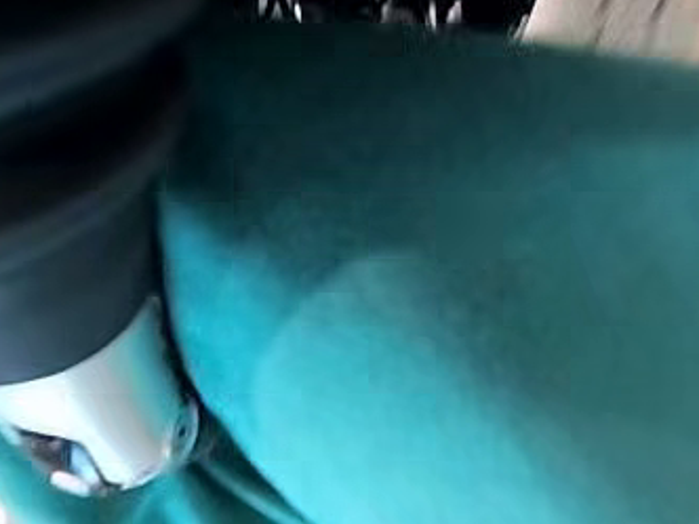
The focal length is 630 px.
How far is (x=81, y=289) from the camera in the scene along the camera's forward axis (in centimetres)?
9.8

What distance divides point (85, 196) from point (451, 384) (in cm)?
6.1

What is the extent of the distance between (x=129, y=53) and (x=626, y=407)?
8.6 cm

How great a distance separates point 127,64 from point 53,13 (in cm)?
1.3

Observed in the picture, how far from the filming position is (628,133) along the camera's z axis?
0.351ft

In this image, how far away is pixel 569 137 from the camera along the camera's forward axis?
0.355 feet

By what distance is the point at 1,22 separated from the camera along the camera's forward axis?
69 millimetres

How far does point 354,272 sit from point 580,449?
4.3 cm

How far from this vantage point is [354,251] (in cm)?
10.3

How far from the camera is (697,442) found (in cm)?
9.7

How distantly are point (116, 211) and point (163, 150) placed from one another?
0.012m

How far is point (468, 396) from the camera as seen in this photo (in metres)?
0.097

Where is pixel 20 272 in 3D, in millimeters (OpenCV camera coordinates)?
(-49, 1, 91)

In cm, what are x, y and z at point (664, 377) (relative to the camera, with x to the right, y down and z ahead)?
(4.6, 1.8, 9.9)

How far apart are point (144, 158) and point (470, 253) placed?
0.172ft

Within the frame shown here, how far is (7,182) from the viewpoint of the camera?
0.082 m

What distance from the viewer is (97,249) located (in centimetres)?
9.7

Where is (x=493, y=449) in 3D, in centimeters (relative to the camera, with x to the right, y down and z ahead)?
(2.1, 2.8, 9.6)
